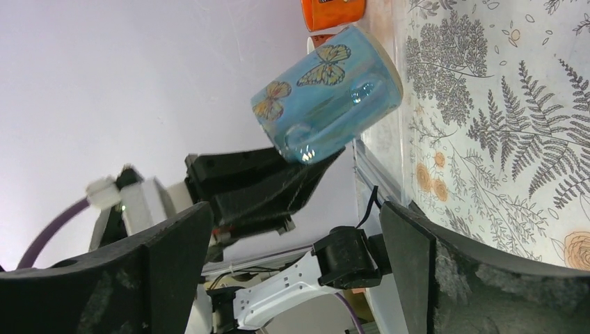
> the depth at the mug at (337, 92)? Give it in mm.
about 216 mm
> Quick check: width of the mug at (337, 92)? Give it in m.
about 0.075 m
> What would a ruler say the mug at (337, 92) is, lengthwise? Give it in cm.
about 10.6 cm
